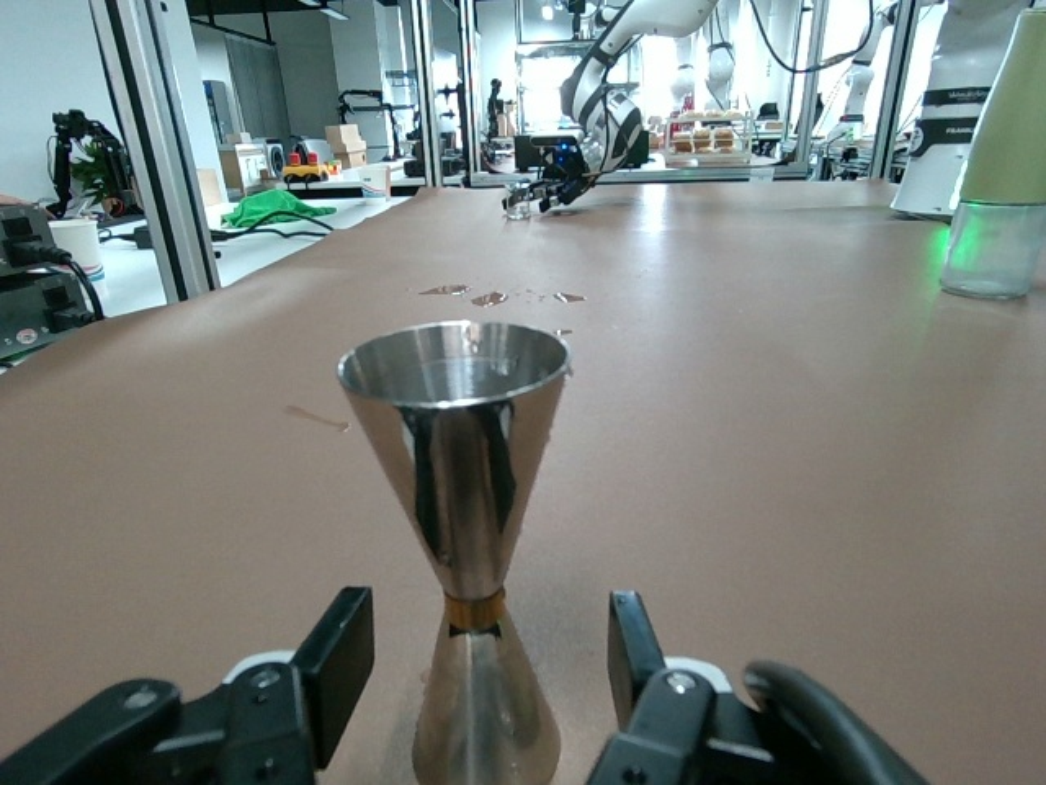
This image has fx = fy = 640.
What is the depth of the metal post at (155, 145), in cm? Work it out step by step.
Physical size ≈ 5.0 cm
Opposite edges: (129, 152), (186, 139)
Apparent size = √((186 − 129)² + (152 − 139)²) = 58 px
Depth = focal length × physical size ÷ apparent size = 640 × 5.0 ÷ 58 = 55.2 cm
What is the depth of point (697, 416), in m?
0.377
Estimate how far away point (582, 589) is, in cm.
24.0
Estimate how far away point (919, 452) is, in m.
0.326
